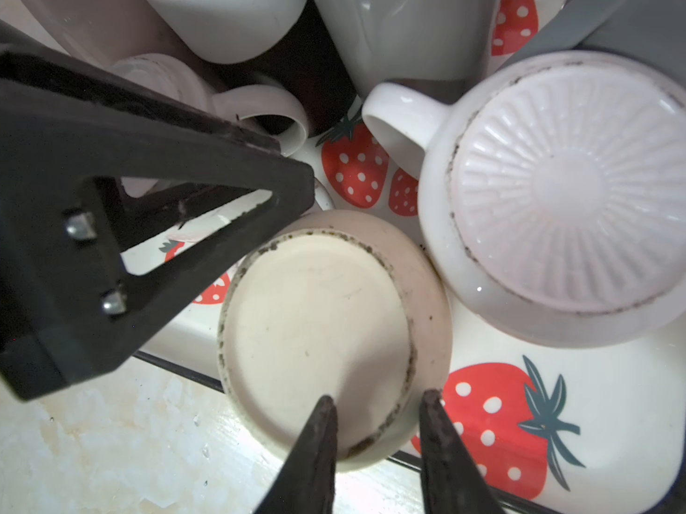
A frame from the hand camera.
Give me the width of the cream mug at (319, 334), please. 3.1 inches
Which sits further from the lens, the strawberry tray or the white ribbed mug at (580, 184)? the strawberry tray
